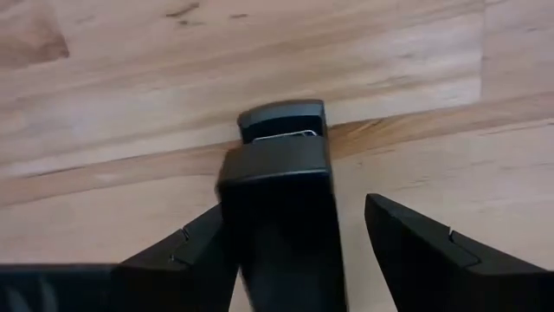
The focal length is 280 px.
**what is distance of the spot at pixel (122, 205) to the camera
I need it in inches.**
Looks like 5.4 inches.

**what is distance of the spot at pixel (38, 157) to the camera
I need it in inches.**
Looks like 5.1 inches.

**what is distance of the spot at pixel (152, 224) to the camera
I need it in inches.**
Looks like 5.4 inches.

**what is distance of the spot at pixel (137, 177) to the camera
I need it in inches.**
Looks like 5.1 inches.

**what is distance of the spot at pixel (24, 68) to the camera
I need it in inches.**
Looks like 4.6 inches.

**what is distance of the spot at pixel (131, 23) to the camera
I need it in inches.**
Looks like 4.3 inches.

